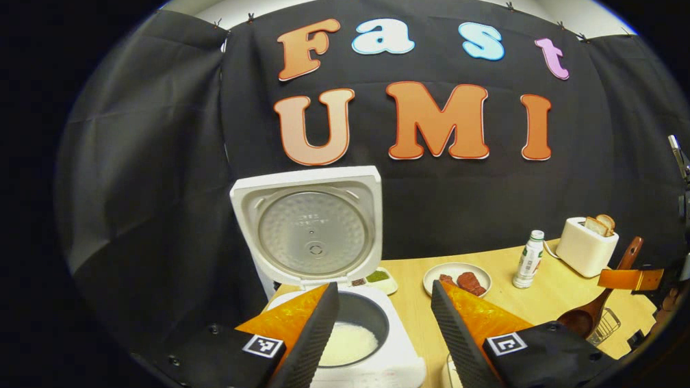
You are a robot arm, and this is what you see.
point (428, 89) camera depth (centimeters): 64.5
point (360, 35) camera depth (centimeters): 65.7
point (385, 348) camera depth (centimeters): 23.7
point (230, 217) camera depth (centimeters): 93.4
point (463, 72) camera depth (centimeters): 58.7
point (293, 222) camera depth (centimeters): 36.8
